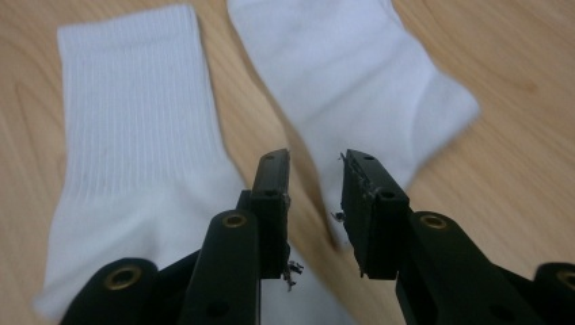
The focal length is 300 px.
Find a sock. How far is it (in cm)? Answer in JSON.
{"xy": [366, 81], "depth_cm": 16.2}
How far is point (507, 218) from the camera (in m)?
0.141
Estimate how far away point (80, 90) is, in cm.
14.7
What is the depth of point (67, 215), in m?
0.127
